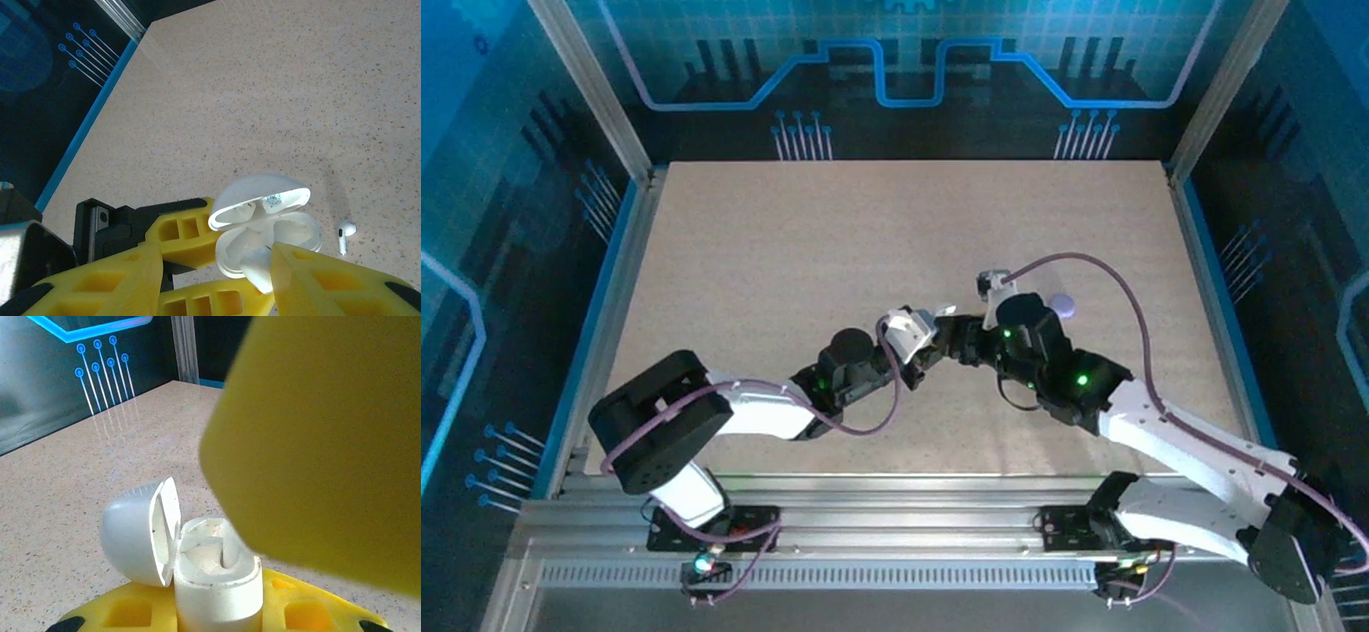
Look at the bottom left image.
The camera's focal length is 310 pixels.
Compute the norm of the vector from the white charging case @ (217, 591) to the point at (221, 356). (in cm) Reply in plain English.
The distance is about 73.0 centimeters.
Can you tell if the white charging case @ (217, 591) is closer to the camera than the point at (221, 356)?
Yes
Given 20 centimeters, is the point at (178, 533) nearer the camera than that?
Yes
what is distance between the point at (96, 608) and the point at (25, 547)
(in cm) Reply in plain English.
That's roughly 31.8 centimeters.
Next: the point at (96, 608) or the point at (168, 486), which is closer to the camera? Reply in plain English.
The point at (96, 608) is nearer the lens.
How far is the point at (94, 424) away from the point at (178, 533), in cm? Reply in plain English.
Approximately 55.0 centimeters.
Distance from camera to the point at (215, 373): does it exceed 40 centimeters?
Yes
